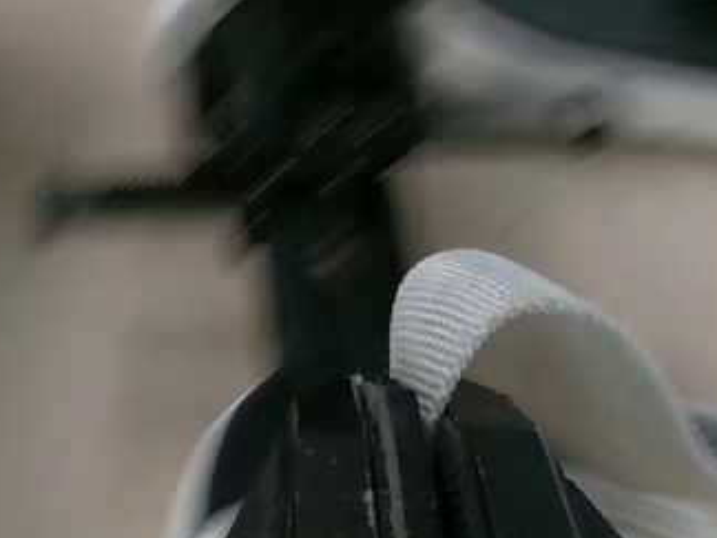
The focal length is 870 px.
What distance separates the spot at (x=357, y=284) from the spot at (x=366, y=204) (cm)? Just the number.
=> 1.8
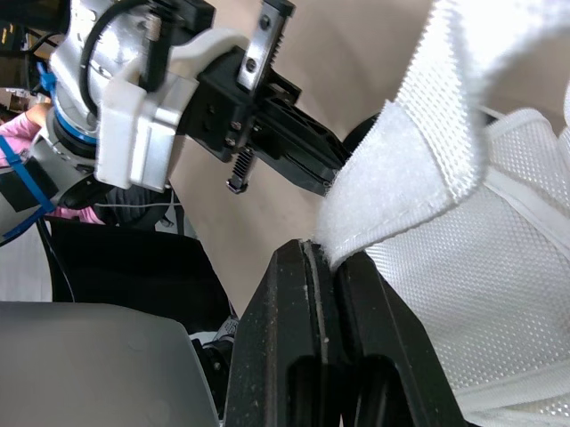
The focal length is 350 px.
What distance separates the spot at (x=124, y=20) from the spot at (x=207, y=63) (cm)? Just the number.
=> 4.5
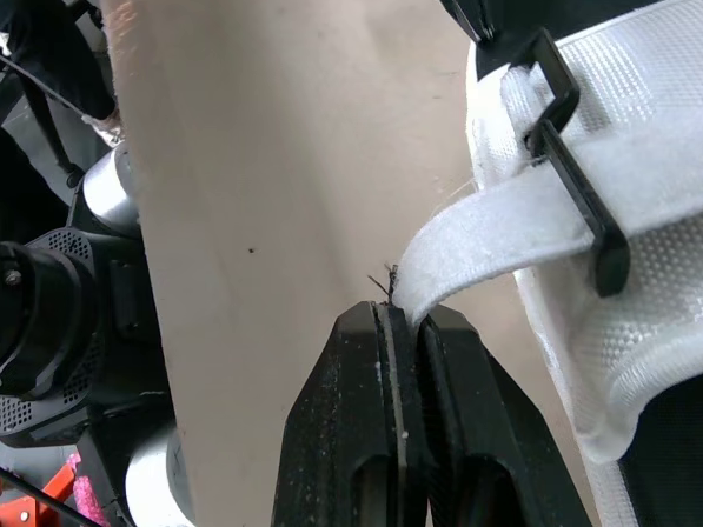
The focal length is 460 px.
What distance separates the spot at (x=51, y=324) from the spot at (x=357, y=35) (cm)? Just the number.
=> 21.5
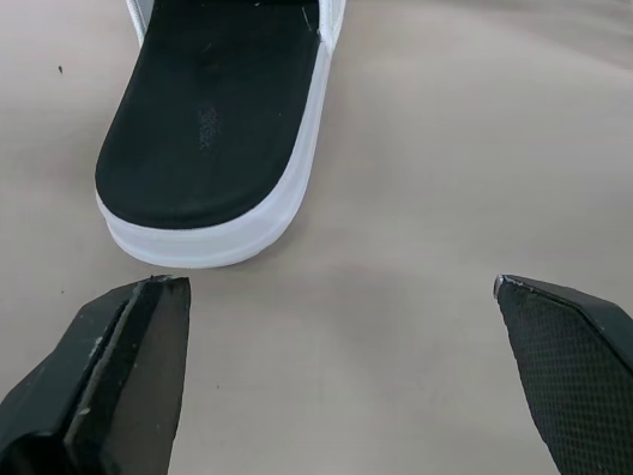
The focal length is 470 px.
What distance separates the spot at (x=374, y=396) from the spot at (x=279, y=444) (cm)? Just the number.
=> 3.0
